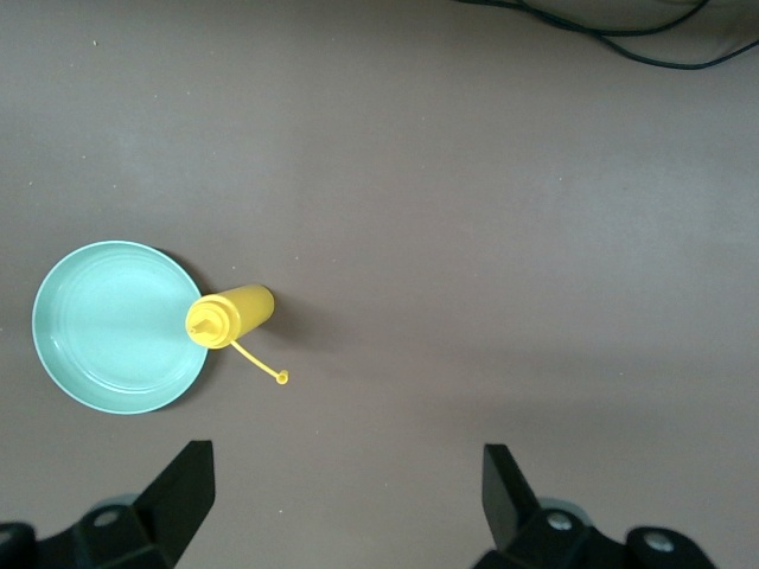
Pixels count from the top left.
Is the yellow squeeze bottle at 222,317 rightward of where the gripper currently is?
No.
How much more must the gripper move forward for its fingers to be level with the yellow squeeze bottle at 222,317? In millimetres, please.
Roughly 229 millimetres.
